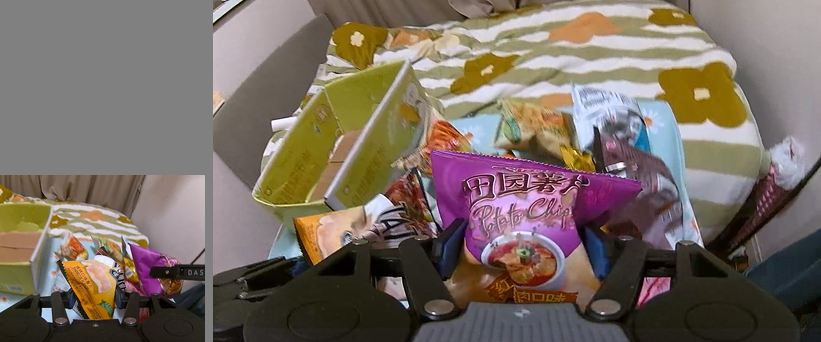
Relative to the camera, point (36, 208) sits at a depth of 37.2 centimetres.
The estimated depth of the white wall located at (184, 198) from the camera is 73.0 centimetres.
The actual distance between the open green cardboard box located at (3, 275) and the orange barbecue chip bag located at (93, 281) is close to 19.7 centimetres.
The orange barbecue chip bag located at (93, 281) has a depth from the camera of 12.2 centimetres.
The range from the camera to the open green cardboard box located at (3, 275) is 17.3 centimetres.
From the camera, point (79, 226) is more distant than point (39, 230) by 45.2 centimetres.
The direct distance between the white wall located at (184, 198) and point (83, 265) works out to 108.7 centimetres.
